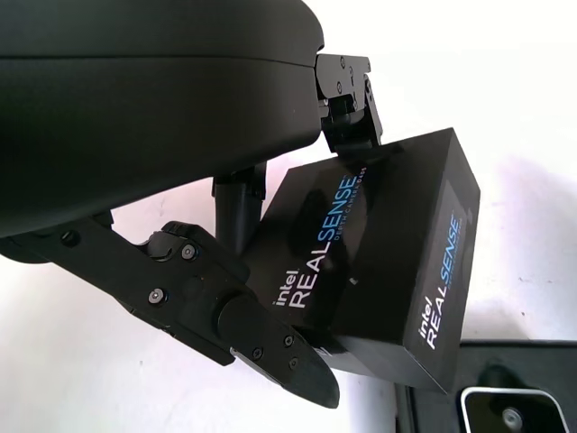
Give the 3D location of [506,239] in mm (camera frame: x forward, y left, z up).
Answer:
(249, -155, -19)

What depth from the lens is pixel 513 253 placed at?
0.24 m

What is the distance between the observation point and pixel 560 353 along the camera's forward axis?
18.5 centimetres

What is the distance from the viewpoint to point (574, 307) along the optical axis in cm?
22.2

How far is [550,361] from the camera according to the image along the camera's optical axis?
0.603 feet

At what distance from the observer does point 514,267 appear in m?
0.24

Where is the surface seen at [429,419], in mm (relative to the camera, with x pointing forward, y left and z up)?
(174, -70, -103)

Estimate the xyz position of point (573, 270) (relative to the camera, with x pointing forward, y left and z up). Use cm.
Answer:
(23.3, -19.1, -3.8)

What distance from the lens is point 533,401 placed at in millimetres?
173

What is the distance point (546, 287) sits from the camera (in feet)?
0.75

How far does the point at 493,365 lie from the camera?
0.18 meters

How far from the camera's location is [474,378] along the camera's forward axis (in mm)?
183
